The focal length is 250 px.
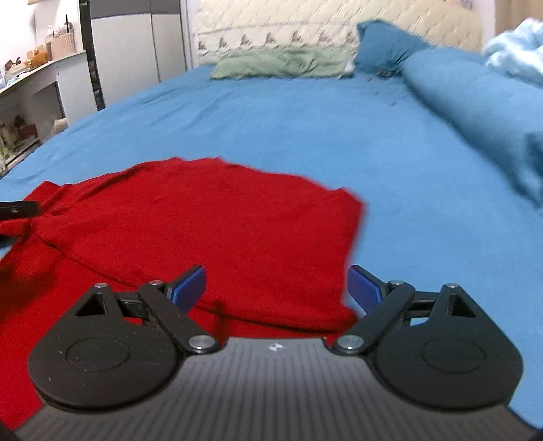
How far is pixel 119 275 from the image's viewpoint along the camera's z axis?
0.639 ft

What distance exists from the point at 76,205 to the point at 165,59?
1.468 meters

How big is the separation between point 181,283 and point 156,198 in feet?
0.755

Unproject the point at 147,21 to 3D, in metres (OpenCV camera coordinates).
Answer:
(-0.767, -1.177, 1.008)

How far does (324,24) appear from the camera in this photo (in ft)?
3.366

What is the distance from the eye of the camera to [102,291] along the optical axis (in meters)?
0.075

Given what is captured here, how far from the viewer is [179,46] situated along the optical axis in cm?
128.8

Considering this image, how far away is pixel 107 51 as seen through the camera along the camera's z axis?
0.826 m

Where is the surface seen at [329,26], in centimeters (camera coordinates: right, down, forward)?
(28.5, -101.4, 102.6)

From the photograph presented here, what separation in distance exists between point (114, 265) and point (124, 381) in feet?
0.676

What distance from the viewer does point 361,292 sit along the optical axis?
0.109 metres

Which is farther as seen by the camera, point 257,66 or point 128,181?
point 257,66

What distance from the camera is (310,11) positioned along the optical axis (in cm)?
100.3

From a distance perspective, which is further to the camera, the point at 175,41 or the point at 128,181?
the point at 175,41

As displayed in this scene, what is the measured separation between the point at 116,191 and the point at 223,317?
258mm

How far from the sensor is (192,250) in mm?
228

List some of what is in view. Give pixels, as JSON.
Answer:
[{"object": "red garment", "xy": [203, 231]}]
